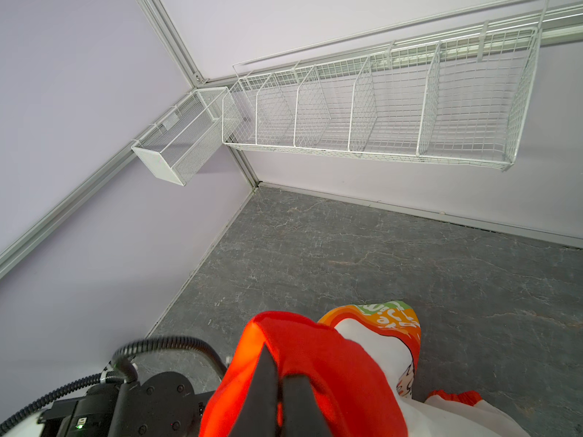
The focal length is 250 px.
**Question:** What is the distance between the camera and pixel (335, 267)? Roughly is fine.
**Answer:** ~65 cm

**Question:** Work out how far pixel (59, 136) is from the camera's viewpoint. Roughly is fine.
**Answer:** ~51 cm

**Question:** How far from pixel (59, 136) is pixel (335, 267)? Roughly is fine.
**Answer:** ~71 cm

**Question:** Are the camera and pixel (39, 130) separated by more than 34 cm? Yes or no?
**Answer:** yes

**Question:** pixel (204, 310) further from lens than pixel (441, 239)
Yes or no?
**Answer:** yes

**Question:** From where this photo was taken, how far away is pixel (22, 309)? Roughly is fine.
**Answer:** ~51 cm

